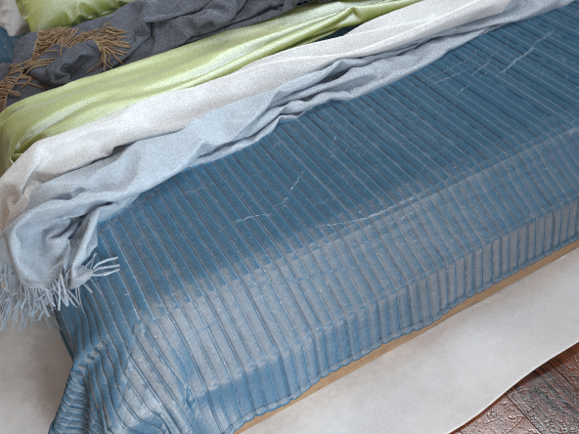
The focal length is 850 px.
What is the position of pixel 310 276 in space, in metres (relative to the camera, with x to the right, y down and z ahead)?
(0.05, 0.12, 1.91)

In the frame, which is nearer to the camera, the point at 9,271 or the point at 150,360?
the point at 150,360

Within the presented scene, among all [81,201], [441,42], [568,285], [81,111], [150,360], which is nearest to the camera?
[150,360]

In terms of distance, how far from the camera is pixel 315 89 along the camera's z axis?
91.2 inches

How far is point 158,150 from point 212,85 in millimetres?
328

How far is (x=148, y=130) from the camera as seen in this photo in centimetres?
224

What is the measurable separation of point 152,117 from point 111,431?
32.9 inches

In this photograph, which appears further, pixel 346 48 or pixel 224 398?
pixel 346 48

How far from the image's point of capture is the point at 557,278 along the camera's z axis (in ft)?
7.06

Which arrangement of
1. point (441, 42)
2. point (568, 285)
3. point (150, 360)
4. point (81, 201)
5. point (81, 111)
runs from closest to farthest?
point (150, 360), point (81, 201), point (568, 285), point (81, 111), point (441, 42)

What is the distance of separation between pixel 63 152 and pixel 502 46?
1.28 meters

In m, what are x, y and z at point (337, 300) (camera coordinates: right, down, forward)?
(0.10, 0.17, 1.90)

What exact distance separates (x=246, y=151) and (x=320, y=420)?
678mm

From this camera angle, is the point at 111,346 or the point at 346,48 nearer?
the point at 111,346

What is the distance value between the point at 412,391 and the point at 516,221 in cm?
45

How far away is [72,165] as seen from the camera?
2.17 meters

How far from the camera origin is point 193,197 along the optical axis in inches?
83.0

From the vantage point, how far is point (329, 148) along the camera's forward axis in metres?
2.19

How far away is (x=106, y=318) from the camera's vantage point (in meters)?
1.88

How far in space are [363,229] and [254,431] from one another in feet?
1.57

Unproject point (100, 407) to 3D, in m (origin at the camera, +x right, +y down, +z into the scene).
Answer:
(-0.36, 0.36, 1.80)

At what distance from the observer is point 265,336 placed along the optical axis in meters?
1.85

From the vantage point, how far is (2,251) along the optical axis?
2023 mm
